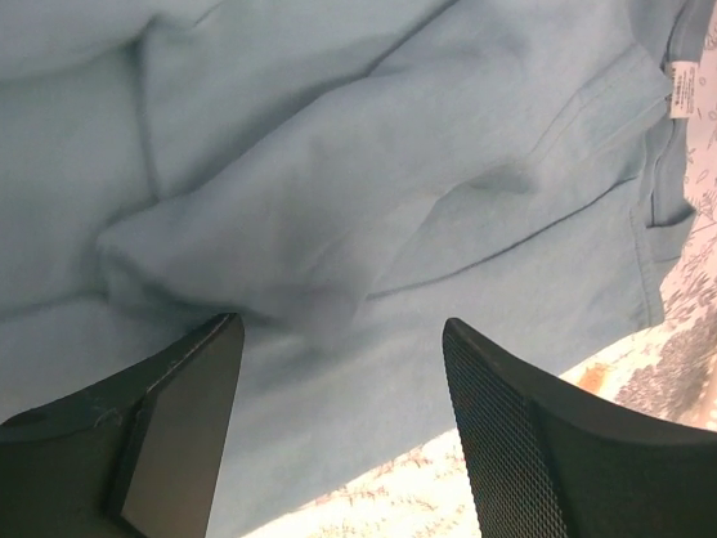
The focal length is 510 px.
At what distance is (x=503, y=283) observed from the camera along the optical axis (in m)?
0.229

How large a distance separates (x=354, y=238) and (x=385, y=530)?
0.168 metres

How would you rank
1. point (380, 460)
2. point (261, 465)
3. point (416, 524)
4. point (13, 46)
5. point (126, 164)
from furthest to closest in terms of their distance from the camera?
point (416, 524), point (380, 460), point (261, 465), point (126, 164), point (13, 46)

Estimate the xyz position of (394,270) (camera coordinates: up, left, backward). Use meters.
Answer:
(-0.001, -0.013, -0.191)

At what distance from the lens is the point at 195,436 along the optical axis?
0.350ft

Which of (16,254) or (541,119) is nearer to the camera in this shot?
(16,254)

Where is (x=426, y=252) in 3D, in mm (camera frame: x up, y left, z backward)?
(6, -26, -197)

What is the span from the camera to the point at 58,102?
0.380 feet

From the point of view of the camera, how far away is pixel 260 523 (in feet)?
0.648

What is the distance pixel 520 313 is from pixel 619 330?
3.64 inches

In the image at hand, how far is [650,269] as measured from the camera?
0.294 metres

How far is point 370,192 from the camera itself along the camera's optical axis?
0.465 ft

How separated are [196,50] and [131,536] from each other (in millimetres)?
111

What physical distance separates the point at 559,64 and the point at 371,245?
9.1cm

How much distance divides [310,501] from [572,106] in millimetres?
192

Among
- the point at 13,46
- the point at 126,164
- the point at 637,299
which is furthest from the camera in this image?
the point at 637,299

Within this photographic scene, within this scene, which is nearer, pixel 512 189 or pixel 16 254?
pixel 16 254

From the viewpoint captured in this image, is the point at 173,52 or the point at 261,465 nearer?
the point at 173,52

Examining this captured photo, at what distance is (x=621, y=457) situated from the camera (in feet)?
0.175

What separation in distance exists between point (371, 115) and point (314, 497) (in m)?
0.157

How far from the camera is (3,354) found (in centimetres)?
12.7

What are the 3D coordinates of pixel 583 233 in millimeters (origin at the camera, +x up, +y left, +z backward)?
(17, -110, -249)

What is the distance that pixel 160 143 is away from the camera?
0.131 meters
